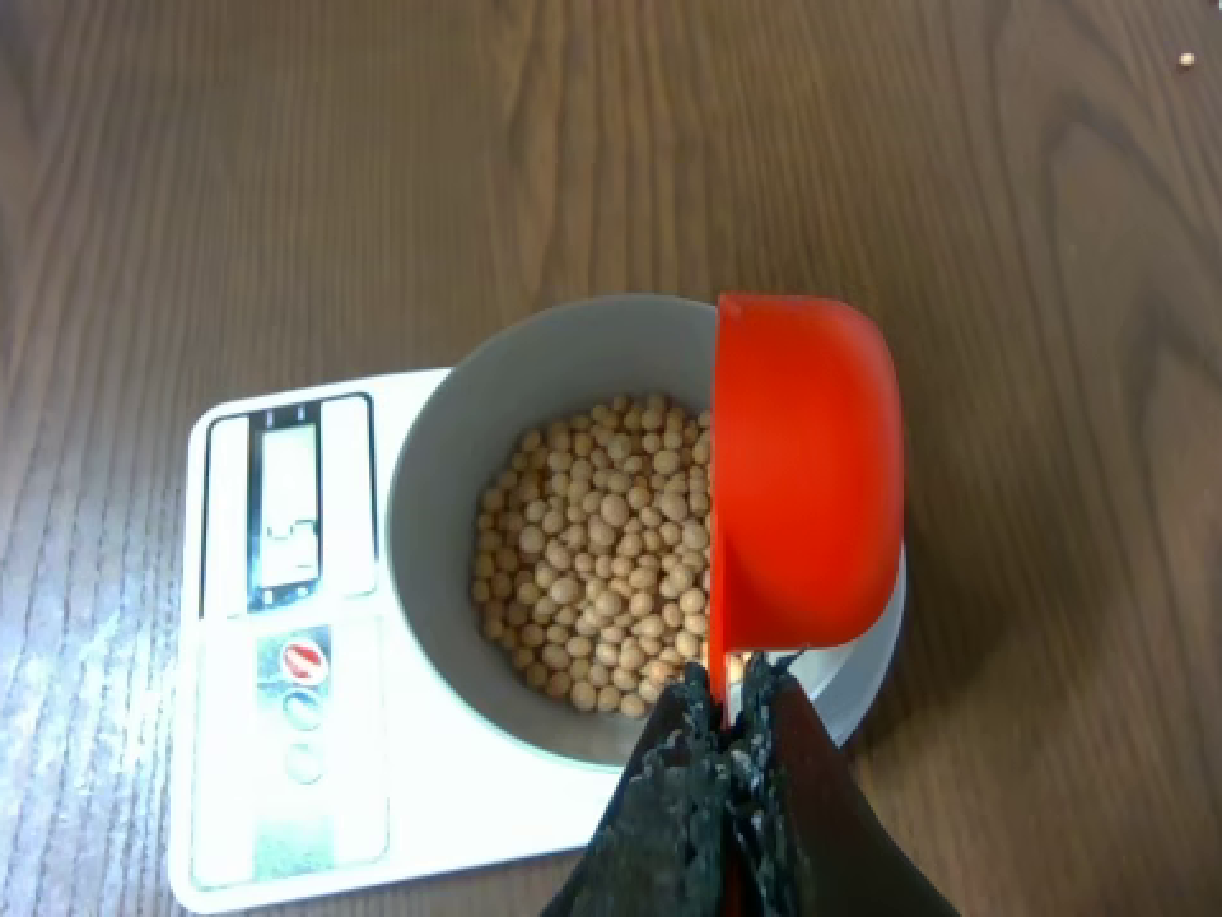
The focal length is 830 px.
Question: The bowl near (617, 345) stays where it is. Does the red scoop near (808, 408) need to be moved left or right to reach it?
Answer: left

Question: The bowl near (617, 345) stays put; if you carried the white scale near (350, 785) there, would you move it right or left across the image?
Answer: right

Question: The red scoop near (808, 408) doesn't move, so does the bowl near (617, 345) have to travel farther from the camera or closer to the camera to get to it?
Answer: closer

